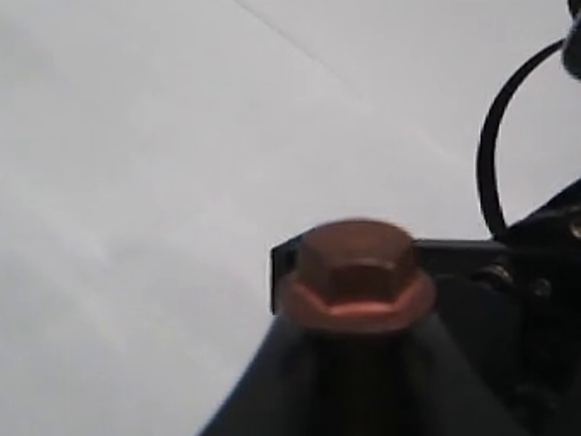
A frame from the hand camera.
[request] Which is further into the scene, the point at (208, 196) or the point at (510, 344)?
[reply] the point at (208, 196)
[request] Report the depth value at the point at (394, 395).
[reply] 10 centimetres
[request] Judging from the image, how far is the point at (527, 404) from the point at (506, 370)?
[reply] 1 centimetre
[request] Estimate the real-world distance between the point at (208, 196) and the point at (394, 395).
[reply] 45 centimetres
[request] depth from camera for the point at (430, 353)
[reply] 10 centimetres
